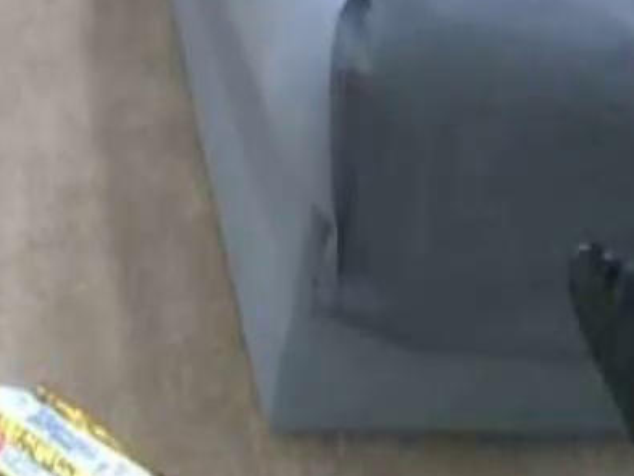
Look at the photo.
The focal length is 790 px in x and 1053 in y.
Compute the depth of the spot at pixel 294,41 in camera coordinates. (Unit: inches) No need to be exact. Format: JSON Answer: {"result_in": 20}
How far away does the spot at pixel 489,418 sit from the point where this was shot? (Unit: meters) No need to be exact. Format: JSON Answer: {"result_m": 0.69}
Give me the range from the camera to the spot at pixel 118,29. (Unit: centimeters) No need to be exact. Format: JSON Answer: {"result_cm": 107}
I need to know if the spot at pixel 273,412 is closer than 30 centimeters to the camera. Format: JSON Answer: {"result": false}
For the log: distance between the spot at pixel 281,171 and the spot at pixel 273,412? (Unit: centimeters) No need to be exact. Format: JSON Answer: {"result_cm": 16}
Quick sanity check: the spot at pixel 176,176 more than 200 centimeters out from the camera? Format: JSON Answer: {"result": false}
